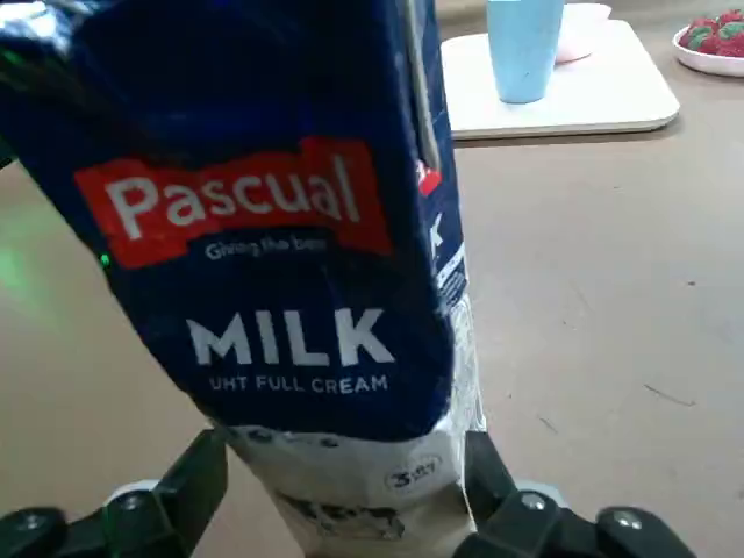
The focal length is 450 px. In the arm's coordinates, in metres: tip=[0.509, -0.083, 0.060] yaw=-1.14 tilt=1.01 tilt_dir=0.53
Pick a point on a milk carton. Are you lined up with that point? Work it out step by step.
Milk carton: pixel (291, 256)
Spot straight below the gripper: (377, 514)
Error right in the image ~ 0.010 m (measured parallel to the ground, though from here the point appears left of the landing spot)
Error up in the image ~ -0.021 m (measured parallel to the ground, though from here the point appears above the landing spot)
Image right, in the arm's axes = (cos(yaw), sin(yaw)) = (cos(-1.14), sin(-1.14)) = (0.418, -0.909)
Image up, in the arm's axes = (-sin(yaw), cos(yaw)) = (0.909, 0.418)
Move = error right * image right + error up * image up = 0.010 * (0.418, -0.909) + (-0.021) * (0.909, 0.418) = (-0.015, -0.018) m
New position = tip + move = (0.509, -0.083) + (-0.015, -0.018) = (0.494, -0.101) m
Length of the move = sqrt((-0.015)**2 + (-0.018)**2) = 0.023 m
Lined up (within 0.02 m)? 0.023 >= 0.02, so no
